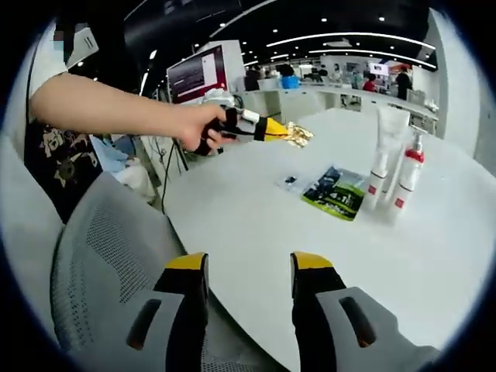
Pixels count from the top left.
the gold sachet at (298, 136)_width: 4.5 centimeters
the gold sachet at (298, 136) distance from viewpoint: 31.3 centimeters
